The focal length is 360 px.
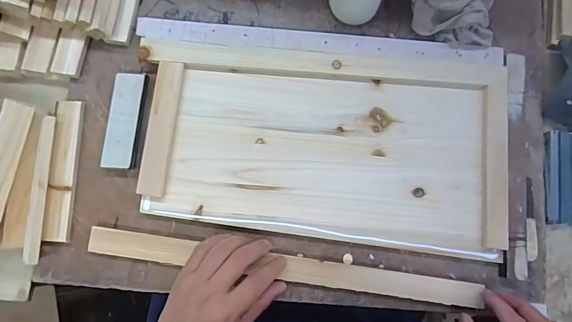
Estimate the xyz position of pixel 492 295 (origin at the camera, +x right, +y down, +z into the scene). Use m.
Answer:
(0.235, 0.153, 0.394)

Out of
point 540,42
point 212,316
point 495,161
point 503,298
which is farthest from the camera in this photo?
point 540,42

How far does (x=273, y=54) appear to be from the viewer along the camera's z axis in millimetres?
439

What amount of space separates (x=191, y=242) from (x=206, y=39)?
0.239m

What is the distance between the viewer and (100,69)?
434mm

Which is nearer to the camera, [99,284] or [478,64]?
[99,284]

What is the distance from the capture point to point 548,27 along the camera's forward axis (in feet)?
1.580

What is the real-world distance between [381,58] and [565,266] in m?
0.354

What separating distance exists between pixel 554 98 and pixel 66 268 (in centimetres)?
63.0

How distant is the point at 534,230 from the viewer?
0.427 meters

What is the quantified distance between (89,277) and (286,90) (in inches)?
12.01

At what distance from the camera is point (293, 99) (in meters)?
0.429

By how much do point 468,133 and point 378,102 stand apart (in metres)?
0.118

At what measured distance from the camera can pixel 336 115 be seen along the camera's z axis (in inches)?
17.02

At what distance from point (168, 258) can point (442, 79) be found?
39.5 centimetres

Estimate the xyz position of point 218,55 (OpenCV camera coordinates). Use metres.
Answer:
(-0.081, -0.126, 0.433)

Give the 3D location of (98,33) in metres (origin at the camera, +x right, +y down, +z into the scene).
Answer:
(-0.215, -0.145, 0.420)

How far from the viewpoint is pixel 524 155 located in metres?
0.441

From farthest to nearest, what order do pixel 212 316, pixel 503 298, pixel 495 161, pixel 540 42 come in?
pixel 540 42 → pixel 495 161 → pixel 503 298 → pixel 212 316

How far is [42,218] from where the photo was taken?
392 mm

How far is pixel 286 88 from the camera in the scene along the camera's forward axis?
0.430 m

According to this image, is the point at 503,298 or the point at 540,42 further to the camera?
the point at 540,42

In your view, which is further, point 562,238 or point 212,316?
point 562,238
